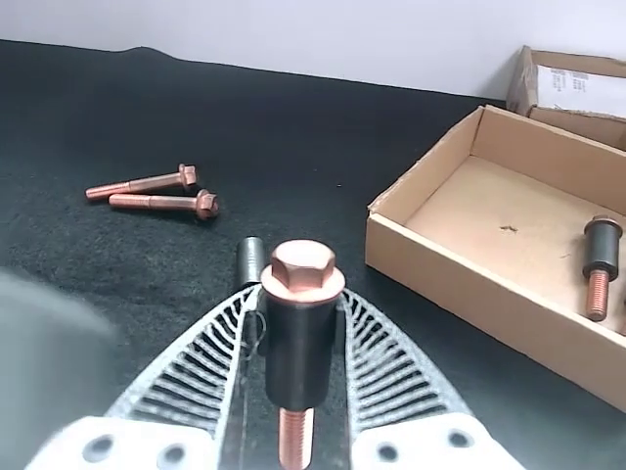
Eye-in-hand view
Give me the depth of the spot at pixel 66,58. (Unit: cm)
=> 48.8cm
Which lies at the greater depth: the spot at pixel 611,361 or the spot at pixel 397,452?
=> the spot at pixel 611,361
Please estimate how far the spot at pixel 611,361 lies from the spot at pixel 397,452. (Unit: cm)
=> 17.9cm
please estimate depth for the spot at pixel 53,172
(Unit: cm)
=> 35.7cm
